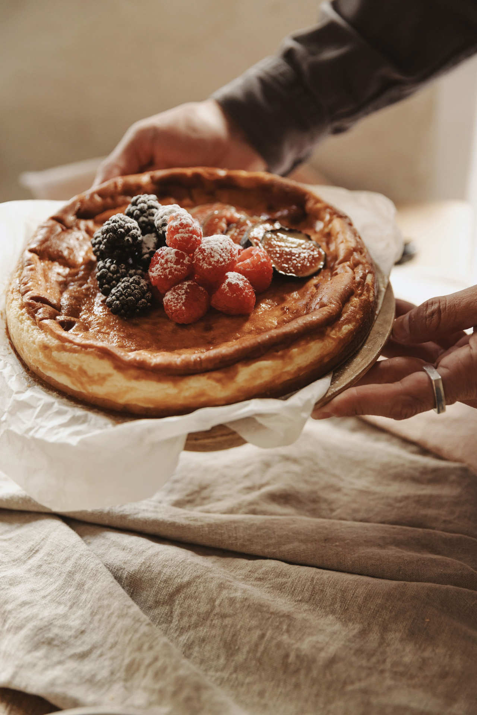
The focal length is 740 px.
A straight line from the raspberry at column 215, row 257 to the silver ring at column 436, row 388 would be 13.0 cm long.
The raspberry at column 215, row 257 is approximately 2.5 cm in width.
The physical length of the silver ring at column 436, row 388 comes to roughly 2.5 cm.
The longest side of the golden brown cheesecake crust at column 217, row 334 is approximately 19.8 cm.
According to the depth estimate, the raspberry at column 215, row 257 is 38.1 cm from the camera.
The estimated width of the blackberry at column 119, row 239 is 2.4 cm.
